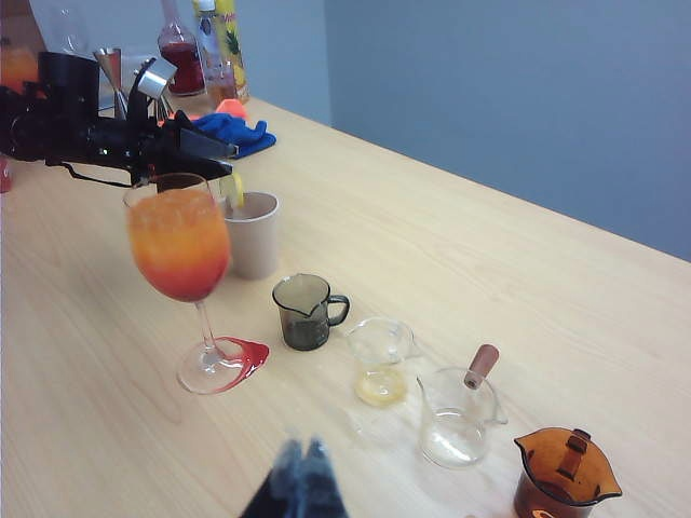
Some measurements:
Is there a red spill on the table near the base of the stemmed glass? Yes, there is a red spill by the base of the glass.
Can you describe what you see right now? A wooden table holds a stemmed glass of orange and red drink beside a red spill, with several small cups and pitchers, a blue cloth, bottles and a black robot arm further back.
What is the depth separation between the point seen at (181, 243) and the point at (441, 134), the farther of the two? 166.8 cm
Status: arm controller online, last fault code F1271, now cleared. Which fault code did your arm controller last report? Fault code F1271
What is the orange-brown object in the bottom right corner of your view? A small pouring cup
